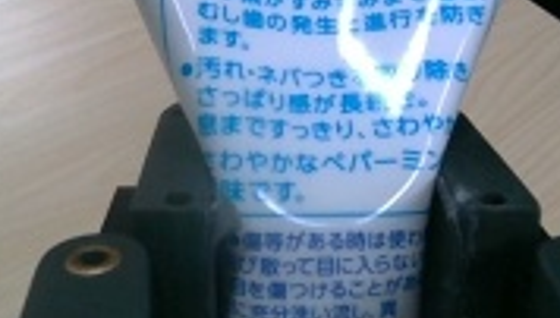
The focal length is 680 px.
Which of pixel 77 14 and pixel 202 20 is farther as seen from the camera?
pixel 77 14

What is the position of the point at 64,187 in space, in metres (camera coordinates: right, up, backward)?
(-0.110, -0.014, -0.344)

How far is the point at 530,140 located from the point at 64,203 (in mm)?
287

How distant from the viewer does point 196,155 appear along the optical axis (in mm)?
85

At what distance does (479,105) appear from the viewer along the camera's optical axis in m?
0.454

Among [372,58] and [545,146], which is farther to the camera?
[545,146]

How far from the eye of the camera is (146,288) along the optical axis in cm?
6.7

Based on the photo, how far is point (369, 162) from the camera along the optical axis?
0.270 ft

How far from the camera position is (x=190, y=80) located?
8.1 centimetres

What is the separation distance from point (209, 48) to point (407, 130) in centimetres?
2.6

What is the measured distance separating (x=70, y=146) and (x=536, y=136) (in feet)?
0.947

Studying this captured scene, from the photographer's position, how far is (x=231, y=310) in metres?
0.085

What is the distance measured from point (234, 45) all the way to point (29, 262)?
0.265m

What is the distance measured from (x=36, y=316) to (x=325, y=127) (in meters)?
0.038

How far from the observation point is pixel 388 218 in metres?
0.084

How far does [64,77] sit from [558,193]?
300 mm

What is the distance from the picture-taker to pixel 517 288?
8.0 centimetres

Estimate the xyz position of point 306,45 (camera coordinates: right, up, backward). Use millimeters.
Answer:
(3, 13, -80)

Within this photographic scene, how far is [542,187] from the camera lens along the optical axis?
41.6 centimetres

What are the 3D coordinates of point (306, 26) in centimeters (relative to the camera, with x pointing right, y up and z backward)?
(0.3, 1.6, -8.0)
